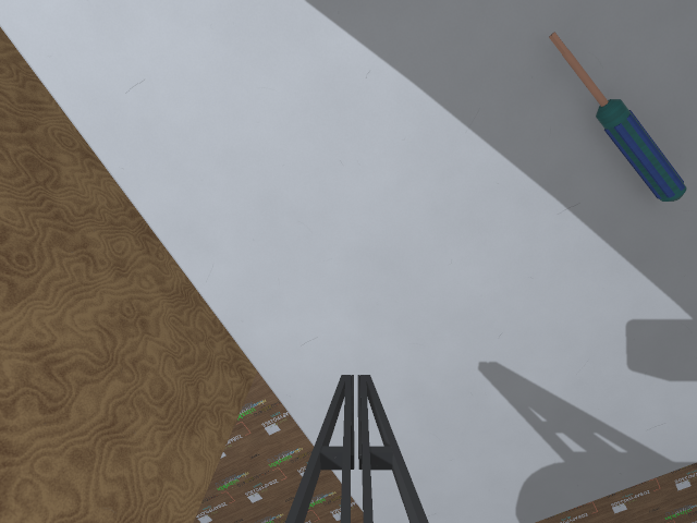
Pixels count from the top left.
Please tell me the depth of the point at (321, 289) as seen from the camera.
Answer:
0.208 metres
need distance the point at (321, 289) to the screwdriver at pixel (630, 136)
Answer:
0.165 metres
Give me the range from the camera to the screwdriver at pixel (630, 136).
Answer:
0.171 metres
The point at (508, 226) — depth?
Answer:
0.196 metres
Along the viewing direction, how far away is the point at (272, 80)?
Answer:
0.176 metres
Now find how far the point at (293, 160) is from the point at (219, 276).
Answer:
0.076 metres
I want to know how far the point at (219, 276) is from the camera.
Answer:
0.207 metres
